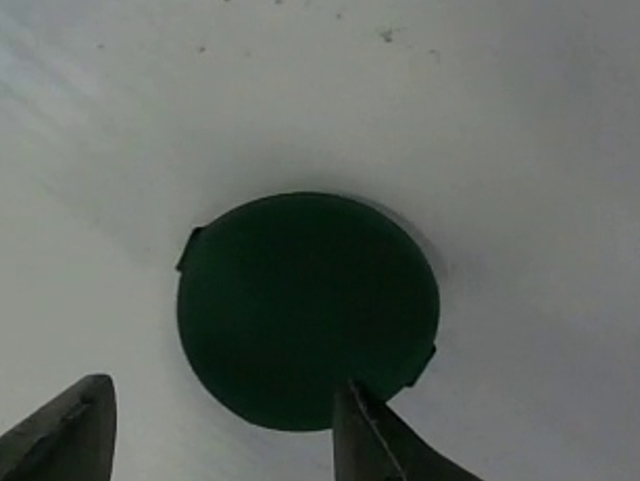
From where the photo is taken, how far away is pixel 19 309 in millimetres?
174

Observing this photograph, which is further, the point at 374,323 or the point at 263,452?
the point at 263,452

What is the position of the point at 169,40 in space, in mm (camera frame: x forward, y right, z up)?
(146, -27, 36)

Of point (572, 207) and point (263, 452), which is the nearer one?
point (572, 207)

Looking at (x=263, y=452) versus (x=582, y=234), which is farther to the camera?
(x=263, y=452)

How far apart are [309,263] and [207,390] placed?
0.04 metres

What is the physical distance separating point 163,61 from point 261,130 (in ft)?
0.07

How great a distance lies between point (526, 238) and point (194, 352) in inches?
2.73

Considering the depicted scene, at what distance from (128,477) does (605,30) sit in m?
0.14

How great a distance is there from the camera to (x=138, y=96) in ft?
0.50

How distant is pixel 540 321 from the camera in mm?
165

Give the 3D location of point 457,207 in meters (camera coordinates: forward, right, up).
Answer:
(0.156, 0.025, 0.006)

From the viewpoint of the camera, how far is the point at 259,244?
0.16 meters

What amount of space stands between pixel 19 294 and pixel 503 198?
102 millimetres

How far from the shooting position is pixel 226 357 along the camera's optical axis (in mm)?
167

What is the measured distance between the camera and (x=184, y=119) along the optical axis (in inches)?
6.01

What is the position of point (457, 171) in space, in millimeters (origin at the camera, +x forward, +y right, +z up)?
(153, 25, 12)

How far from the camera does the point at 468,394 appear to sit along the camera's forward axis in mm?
174

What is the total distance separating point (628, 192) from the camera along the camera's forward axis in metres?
0.15

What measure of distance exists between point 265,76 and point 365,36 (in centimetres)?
1.9

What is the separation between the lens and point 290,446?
18.4 centimetres
